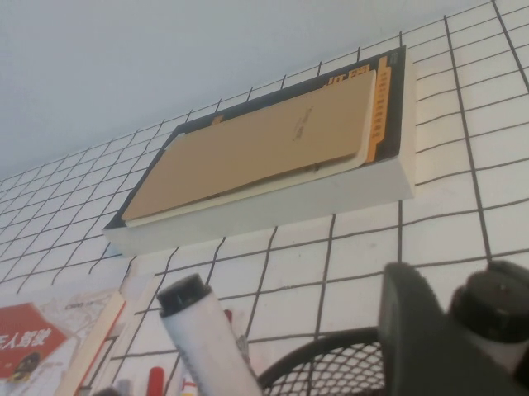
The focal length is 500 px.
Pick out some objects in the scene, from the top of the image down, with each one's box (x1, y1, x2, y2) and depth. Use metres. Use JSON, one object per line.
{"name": "brown notebook", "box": [122, 73, 374, 221], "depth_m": 0.387}
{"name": "black mesh pen holder", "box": [259, 328, 384, 396], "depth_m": 0.157}

